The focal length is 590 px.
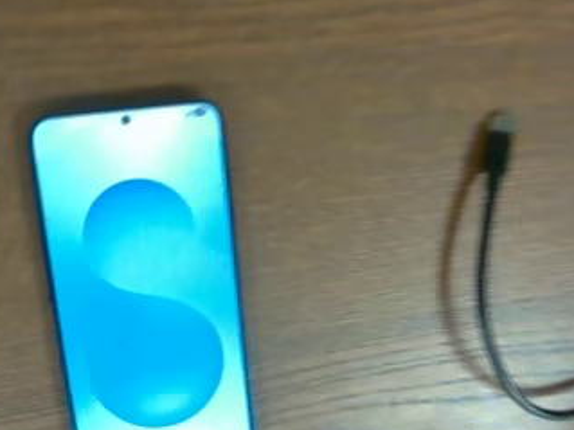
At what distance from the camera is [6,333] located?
22.2 centimetres

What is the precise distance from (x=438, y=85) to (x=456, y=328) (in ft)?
0.355

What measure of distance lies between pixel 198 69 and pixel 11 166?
8.3cm

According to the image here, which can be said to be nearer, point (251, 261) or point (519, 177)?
point (251, 261)

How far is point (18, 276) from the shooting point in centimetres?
22.2

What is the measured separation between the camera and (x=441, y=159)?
0.877ft

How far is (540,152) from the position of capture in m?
0.280

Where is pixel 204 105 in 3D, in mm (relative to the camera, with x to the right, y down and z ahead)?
(-33, -42, 228)

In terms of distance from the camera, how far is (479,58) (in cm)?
26.8

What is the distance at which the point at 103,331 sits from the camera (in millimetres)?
224

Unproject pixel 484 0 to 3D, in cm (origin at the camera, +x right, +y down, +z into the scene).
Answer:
(8.2, -9.0, 26.6)

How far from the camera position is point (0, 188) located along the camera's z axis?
21.8 centimetres

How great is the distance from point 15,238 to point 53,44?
7.7 cm

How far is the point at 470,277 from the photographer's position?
0.276m

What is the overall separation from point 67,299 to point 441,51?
0.187 metres

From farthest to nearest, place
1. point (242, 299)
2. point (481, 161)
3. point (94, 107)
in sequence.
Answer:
1. point (481, 161)
2. point (242, 299)
3. point (94, 107)

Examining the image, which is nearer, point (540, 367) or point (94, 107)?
point (94, 107)

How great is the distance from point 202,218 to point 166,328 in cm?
4.7

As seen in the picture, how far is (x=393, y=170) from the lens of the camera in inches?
10.29

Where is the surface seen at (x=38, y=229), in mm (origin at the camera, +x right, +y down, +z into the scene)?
(-99, 6, 223)

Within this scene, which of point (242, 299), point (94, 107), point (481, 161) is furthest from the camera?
point (481, 161)

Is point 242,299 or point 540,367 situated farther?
point 540,367

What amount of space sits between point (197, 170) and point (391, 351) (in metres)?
0.121
